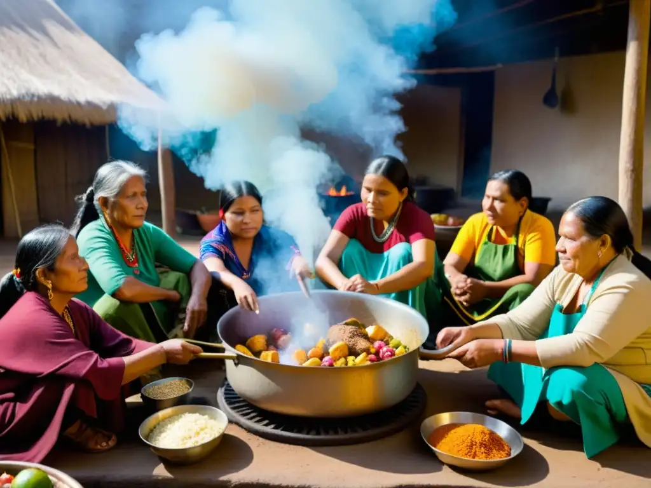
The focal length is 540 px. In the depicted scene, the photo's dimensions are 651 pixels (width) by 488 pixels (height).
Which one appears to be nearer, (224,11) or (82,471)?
(82,471)

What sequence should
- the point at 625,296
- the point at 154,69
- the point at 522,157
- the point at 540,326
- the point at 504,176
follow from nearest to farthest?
the point at 625,296 < the point at 540,326 < the point at 504,176 < the point at 154,69 < the point at 522,157

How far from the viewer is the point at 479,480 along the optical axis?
2.36 meters

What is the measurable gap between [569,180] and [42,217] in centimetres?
873

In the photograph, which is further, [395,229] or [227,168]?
[227,168]

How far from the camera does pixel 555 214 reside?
837 centimetres

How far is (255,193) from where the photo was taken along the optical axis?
3656mm

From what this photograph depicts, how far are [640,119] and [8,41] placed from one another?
8.24 m

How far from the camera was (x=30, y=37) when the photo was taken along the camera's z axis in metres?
8.30

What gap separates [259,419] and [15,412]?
1.10 m

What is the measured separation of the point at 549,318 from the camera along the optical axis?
2.93 metres

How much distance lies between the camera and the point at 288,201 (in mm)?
4672

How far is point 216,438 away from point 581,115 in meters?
8.39

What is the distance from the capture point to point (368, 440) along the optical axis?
2.65 meters

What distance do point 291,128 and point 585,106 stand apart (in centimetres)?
477

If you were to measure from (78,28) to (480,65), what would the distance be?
23.4ft

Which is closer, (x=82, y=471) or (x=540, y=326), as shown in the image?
(x=82, y=471)

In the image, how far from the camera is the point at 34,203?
28.5 feet

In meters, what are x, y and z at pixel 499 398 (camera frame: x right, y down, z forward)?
(1.01, 0.90, 3.17)

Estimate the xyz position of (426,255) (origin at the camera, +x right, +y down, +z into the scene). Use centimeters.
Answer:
(69, 8, 372)

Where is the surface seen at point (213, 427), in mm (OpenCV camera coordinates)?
(-537, 877, 2605)

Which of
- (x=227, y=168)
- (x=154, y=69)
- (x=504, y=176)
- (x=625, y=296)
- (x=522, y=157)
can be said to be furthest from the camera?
(x=522, y=157)

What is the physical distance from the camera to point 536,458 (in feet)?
8.30
